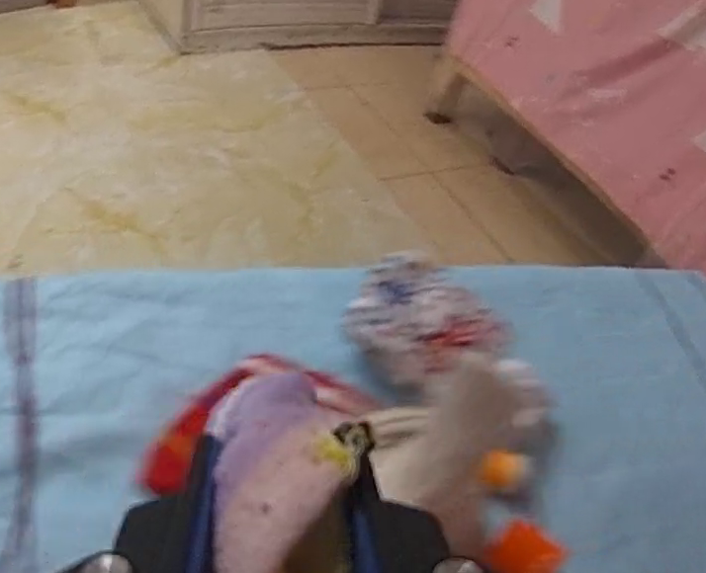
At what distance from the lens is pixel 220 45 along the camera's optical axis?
6.626ft

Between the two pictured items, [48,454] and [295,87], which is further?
[295,87]

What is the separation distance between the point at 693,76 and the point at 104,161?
4.928 feet

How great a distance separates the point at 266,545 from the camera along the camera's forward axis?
8.7 cm

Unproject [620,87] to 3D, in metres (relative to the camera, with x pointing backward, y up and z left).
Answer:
(-1.391, 0.507, -0.690)

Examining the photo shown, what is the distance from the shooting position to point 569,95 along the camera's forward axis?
4.961 feet

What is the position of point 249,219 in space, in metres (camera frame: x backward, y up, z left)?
(-1.453, 0.163, 0.247)

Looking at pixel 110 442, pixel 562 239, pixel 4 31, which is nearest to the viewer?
pixel 110 442

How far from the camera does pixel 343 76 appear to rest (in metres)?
2.072

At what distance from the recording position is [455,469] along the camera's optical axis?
16.2cm

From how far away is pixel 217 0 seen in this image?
1.885 metres

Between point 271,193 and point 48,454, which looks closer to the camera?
point 48,454

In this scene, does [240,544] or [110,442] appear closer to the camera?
[240,544]

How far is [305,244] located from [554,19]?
92.1 centimetres

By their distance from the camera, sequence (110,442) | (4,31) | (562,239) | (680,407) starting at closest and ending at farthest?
(110,442)
(680,407)
(562,239)
(4,31)

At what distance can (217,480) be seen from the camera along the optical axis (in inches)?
3.81

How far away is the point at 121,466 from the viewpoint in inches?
8.25

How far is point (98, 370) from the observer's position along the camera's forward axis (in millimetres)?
235

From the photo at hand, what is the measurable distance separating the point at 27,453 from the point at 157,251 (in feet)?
3.826

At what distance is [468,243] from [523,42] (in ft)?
1.982

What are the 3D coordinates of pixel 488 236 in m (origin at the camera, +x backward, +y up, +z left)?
(-1.633, 0.137, -0.372)

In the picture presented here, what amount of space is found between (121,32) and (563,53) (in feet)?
5.037

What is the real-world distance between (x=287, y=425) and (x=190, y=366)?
0.156m
